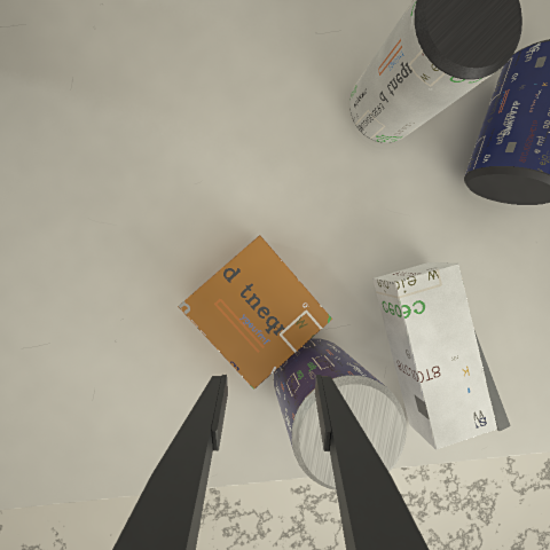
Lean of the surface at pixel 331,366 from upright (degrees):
0°
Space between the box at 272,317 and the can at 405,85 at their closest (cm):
13.3 cm
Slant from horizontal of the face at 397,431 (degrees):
2°
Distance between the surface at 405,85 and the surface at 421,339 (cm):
18.9 cm
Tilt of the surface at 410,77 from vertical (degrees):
0°
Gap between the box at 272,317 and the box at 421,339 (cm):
5.5 cm
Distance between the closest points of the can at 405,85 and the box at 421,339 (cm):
11.5 cm
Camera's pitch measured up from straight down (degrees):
7°
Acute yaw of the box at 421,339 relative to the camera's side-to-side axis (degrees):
75°
